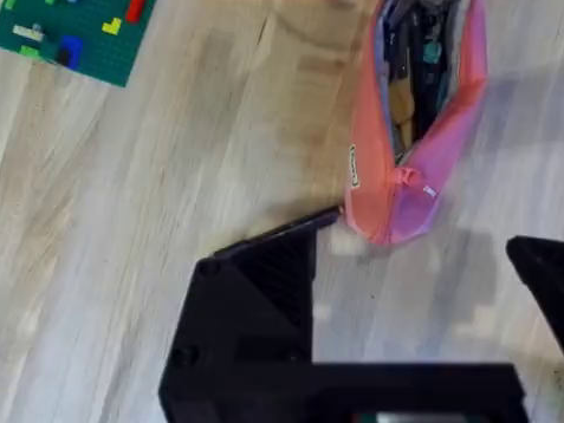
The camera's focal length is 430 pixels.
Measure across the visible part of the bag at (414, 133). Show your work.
True size ≈ 18.9 cm
Endpoints: (401, 241), (428, 33)
Size in the image = √((428 - 401)² + (241 - 33)²) = 210 px
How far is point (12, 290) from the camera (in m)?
0.439
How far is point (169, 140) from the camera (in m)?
0.433
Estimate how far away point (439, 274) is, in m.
0.399
